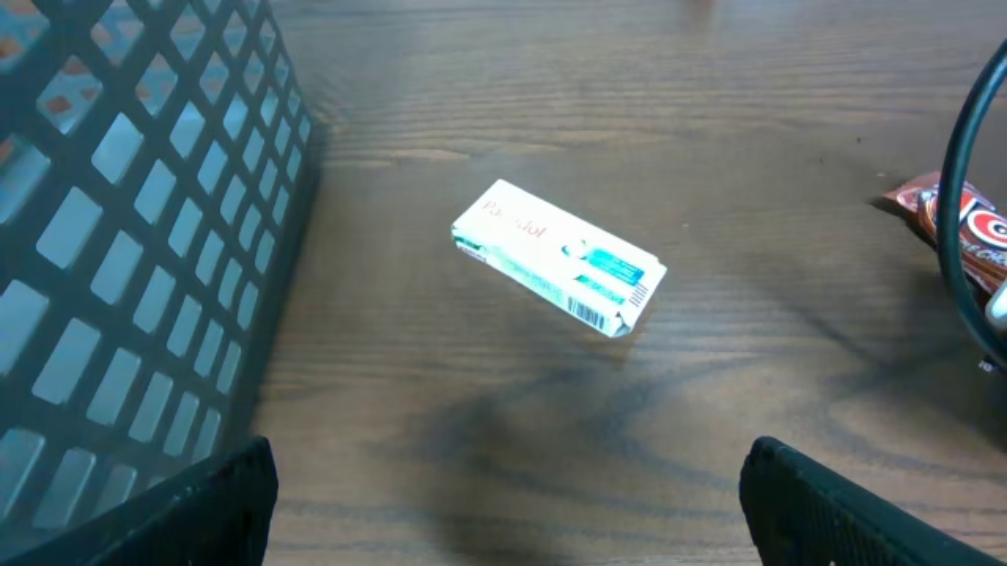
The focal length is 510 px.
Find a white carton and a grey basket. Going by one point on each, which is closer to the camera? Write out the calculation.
White carton: pixel (589, 272), depth ≈ 30.1 cm
Grey basket: pixel (159, 178), depth ≈ 20.4 cm
Depths: 20.4 < 30.1
Closer to the camera: grey basket
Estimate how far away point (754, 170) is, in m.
0.37
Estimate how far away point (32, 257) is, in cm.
15.0
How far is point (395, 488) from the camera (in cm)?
27.2
